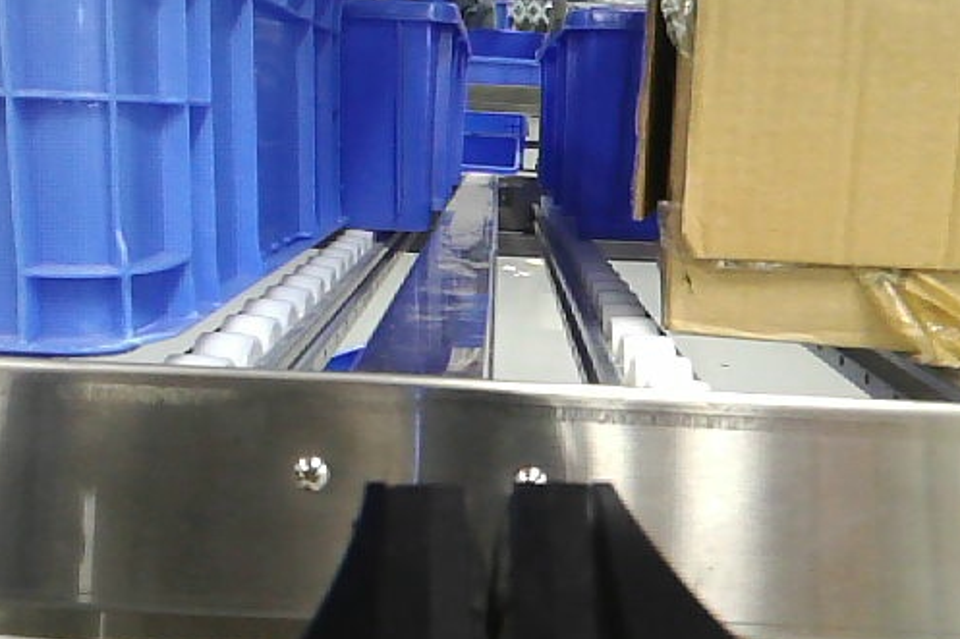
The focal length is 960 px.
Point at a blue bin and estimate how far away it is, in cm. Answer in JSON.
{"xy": [593, 58], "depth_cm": 71.9}
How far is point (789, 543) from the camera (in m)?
0.25
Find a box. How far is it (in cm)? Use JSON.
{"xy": [872, 149], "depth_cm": 39.7}
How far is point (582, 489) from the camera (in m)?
0.11
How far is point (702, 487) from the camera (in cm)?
24.5
